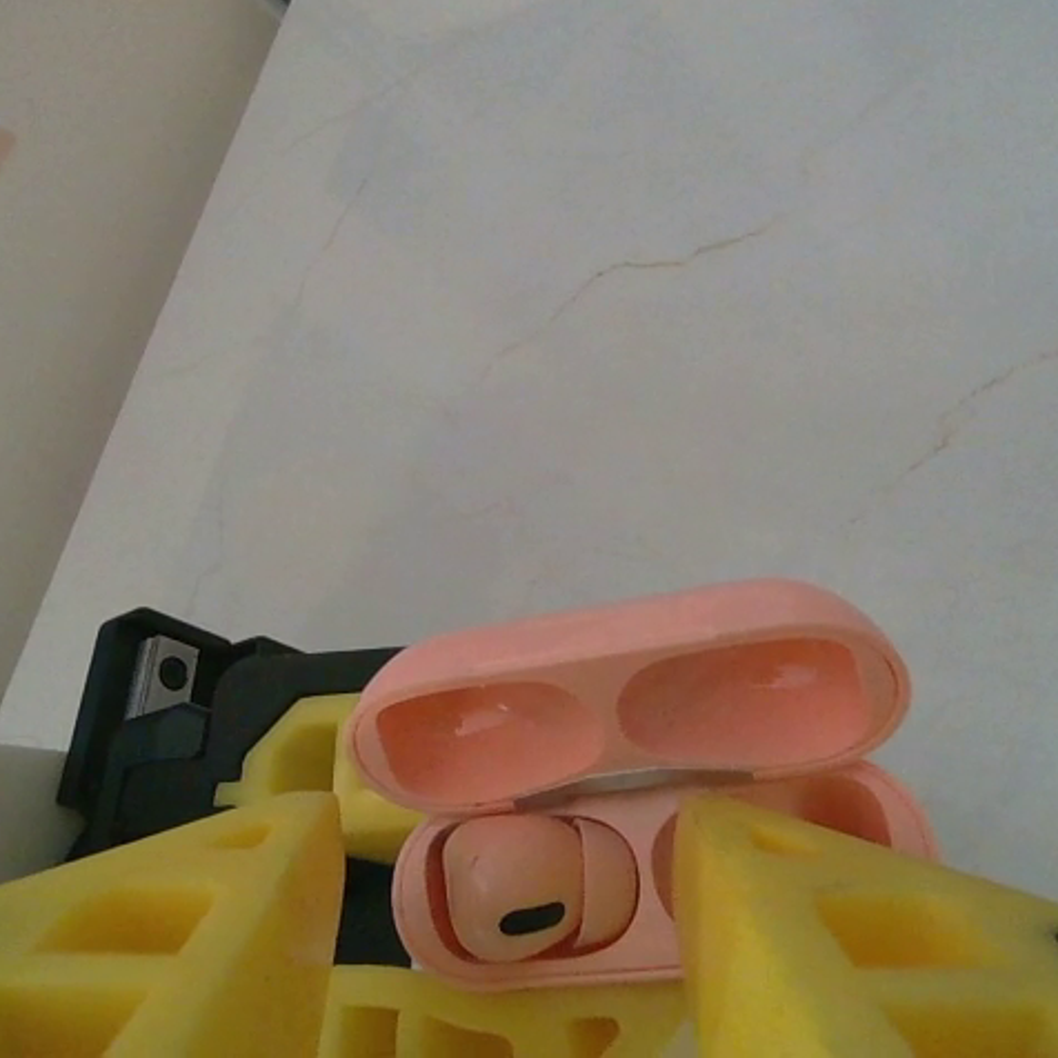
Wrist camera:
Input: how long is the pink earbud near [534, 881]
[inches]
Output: 0.8 in
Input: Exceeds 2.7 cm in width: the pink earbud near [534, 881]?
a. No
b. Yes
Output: a. No
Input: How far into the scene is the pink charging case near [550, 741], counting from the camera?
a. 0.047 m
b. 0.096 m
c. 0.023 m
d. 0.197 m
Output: b. 0.096 m
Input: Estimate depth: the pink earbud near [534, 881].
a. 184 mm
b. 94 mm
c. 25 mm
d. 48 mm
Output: b. 94 mm
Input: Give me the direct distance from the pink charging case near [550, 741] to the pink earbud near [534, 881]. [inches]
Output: 0.6 in
